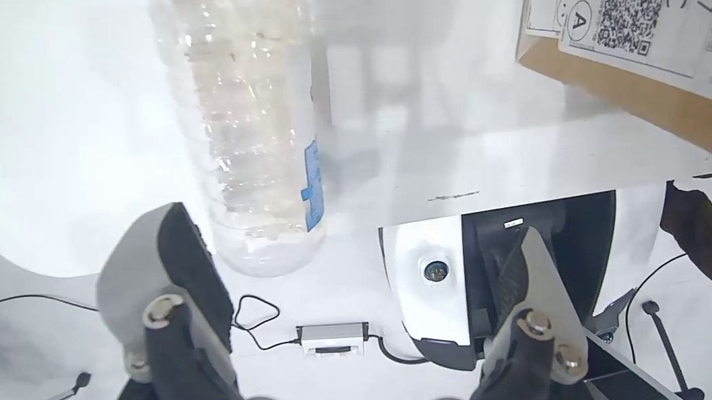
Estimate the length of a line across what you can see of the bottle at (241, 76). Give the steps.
True size ≈ 6.1 cm
Edges: (171, 93), (309, 61)
Size in the image = √((309 − 171)² + (93 − 61)²) = 142 px
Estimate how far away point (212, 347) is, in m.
0.085
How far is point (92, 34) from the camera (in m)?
0.159
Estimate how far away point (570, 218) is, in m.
0.693
